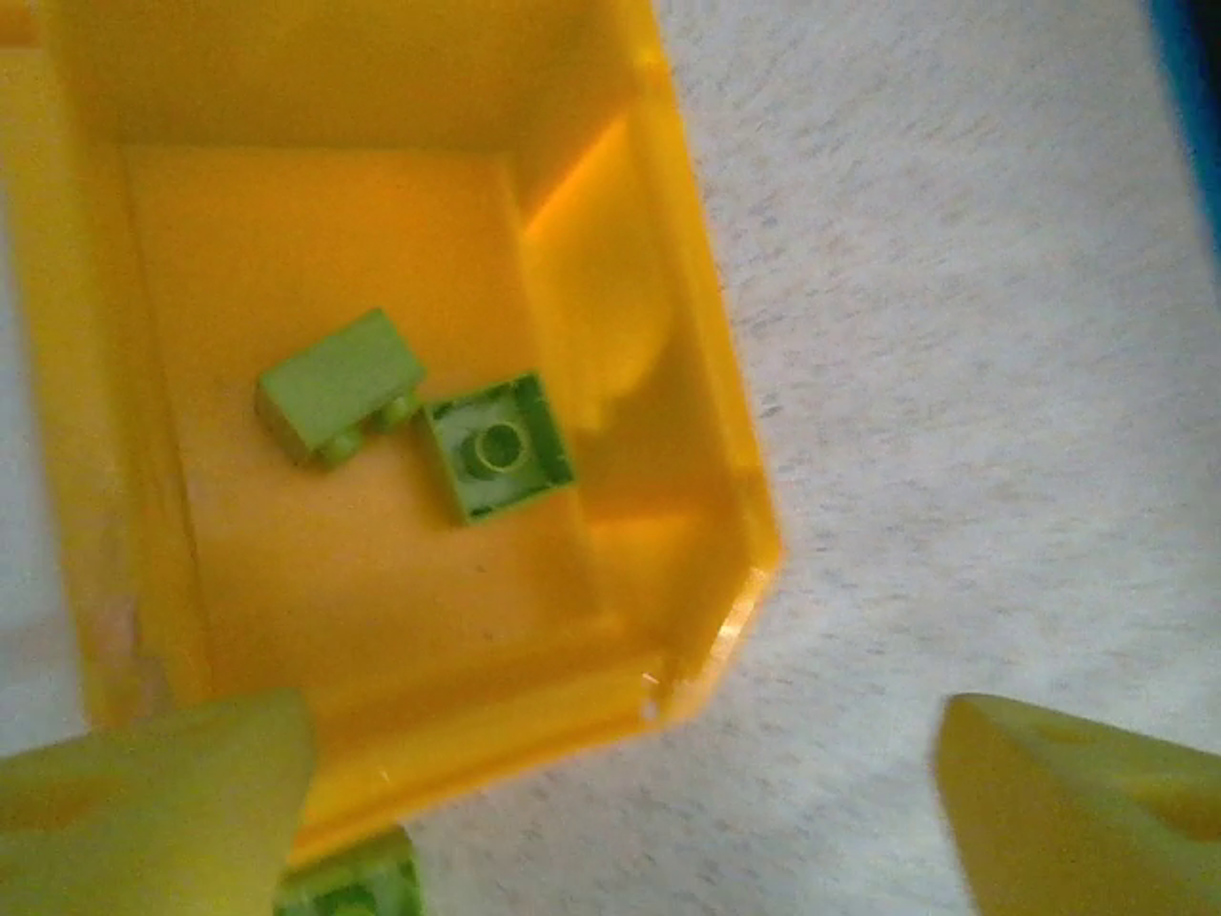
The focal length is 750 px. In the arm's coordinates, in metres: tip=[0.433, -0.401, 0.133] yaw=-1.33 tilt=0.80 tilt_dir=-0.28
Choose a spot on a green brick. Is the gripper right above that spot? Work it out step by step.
Green brick: at (346, 386)
Going straight down, the gripper lands at: (426, 667)
Offset right in the image ≈ -0.027 m
Offset up in the image ≈ 0.062 m
Image right, in the arm's axes = (cos(yaw), sin(yaw)) = (cos(-1.33), sin(-1.33)) = (0.238, -0.971)
Image up, in the arm's axes = (-sin(yaw), cos(yaw)) = (0.971, 0.238)
Move = offset right · image right + offset up · image up = -0.027 · (0.238, -0.971) + 0.062 · (0.971, 0.238) = (0.054, 0.041) m
Target = tip + move = (0.433, -0.401) + (0.054, 0.041) = (0.487, -0.360) m
Distance to move = √(0.054² + 0.041²) = 0.068 m
Lined up (within 0.02 m)? 0.068 ≥ 0.02, so no
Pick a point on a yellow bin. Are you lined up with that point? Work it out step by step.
Yellow bin: at (239, 172)
Going straight down, the gripper lands at: (426, 667)
Offset right in the image ≈ -0.055 m
Offset up in the image ≈ 0.124 m
Image right, in the arm's axes = (cos(yaw), sin(yaw)) = (cos(-1.33), sin(-1.33)) = (0.238, -0.971)
Image up, in the arm's axes = (-sin(yaw), cos(yaw)) = (0.971, 0.238)
Move = offset right · image right + offset up · image up = -0.055 · (0.238, -0.971) + 0.124 · (0.971, 0.238) = (0.107, 0.083) m
Target = tip + move = (0.433, -0.401) + (0.107, 0.083) = (0.540, -0.318) m
Distance to move = √(0.107² + 0.083²) = 0.135 m
Lined up (within 0.02 m)? 0.135 ≥ 0.02, so no
